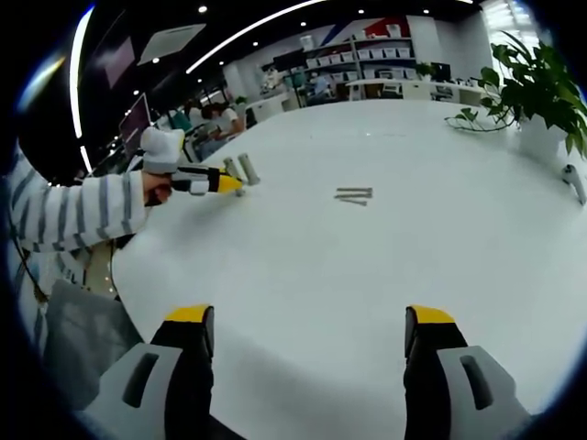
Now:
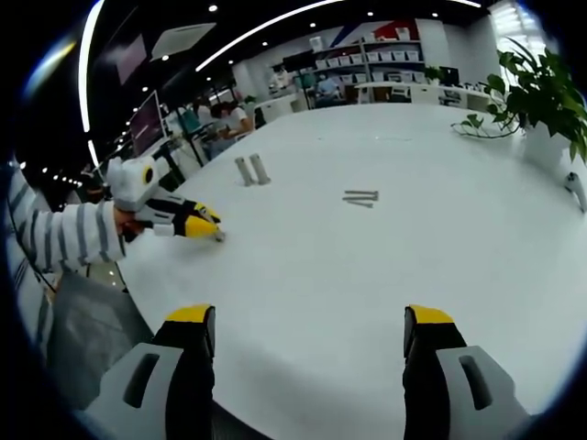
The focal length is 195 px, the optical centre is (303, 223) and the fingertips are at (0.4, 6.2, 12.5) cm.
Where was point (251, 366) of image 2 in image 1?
[251, 367]
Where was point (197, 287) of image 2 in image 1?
[191, 289]
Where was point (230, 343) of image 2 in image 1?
[229, 344]
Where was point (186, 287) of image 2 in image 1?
[180, 289]
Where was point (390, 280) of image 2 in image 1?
[388, 281]
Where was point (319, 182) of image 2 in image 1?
[311, 181]
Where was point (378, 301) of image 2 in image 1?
[376, 303]
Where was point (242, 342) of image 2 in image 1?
[241, 343]
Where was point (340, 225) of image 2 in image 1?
[333, 224]
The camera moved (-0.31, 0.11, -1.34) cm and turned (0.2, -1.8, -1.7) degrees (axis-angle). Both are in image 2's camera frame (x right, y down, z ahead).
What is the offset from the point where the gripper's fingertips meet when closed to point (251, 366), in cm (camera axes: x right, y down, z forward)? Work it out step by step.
In image 1: (251, 367)
Lens distortion: too large to triangulate
Estimated depth ~ 13.8 cm
Right of the camera ~ -4.7 cm
Down from the camera ~ 13.1 cm
Offset = (right, down, depth) - fingertips = (-4.7, 13.1, 13.8) - (0.4, 6.2, 12.5) = (-5.1, 6.9, 1.3) cm
If I closed now, would that point be between the fingertips? no
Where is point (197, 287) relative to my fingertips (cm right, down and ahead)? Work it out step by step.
In image 1: (191, 289)
Lens distortion: too large to triangulate
Estimated depth ~ 22.6 cm
Right of the camera ~ -14.3 cm
Down from the camera ~ 8.7 cm
Offset = (right, down, depth) - fingertips = (-14.3, 8.7, 22.6) - (0.4, 6.2, 12.5) = (-14.7, 2.5, 10.1) cm
If I closed now, would that point be between the fingertips? no
